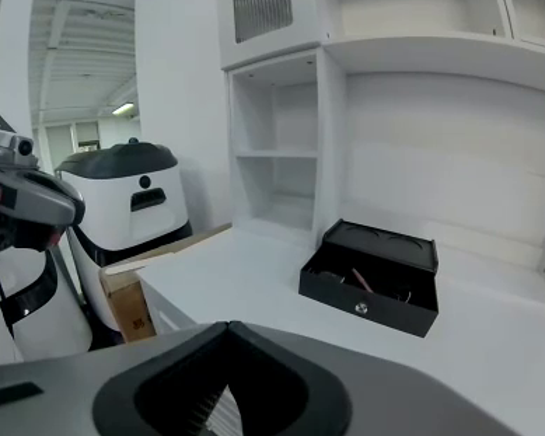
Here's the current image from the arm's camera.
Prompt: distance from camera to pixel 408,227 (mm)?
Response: 641 mm

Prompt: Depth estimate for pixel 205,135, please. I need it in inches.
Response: 38.9 in

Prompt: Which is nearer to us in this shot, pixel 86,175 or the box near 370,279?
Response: The box near 370,279

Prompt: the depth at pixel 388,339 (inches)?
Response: 11.7 in

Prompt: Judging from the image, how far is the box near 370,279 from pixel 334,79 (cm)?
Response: 48.7 cm

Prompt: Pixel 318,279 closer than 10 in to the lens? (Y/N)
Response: N

